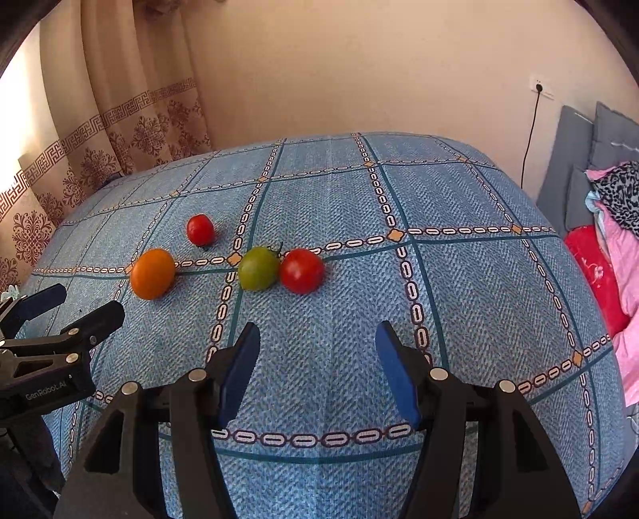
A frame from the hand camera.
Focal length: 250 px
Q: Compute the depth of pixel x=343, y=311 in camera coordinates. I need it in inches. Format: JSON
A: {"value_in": 5.6}
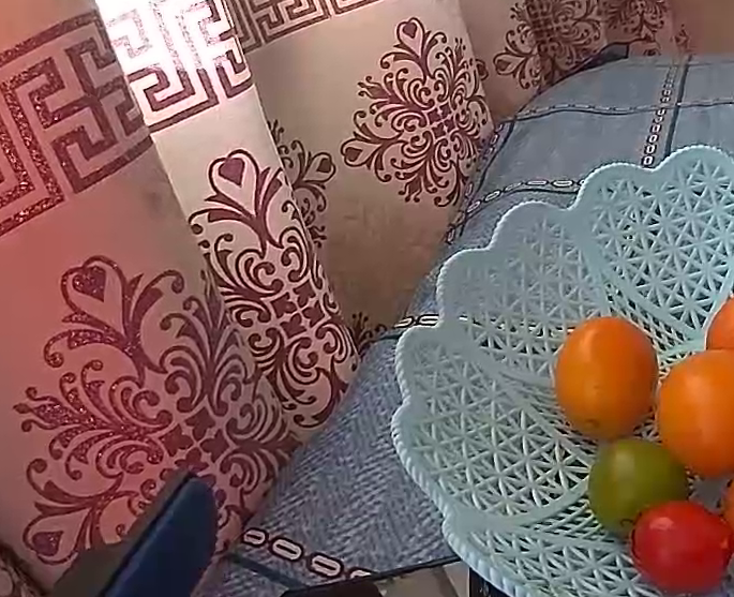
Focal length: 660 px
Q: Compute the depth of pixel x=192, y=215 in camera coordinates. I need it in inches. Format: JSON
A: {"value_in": 10.3}
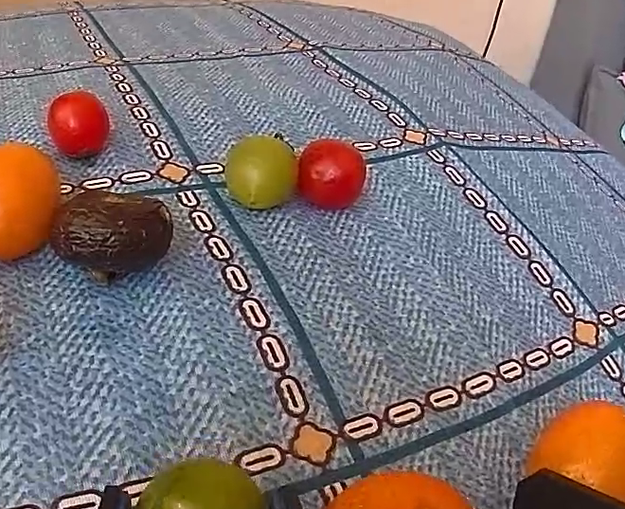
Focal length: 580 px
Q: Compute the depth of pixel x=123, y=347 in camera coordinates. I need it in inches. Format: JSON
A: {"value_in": 6.2}
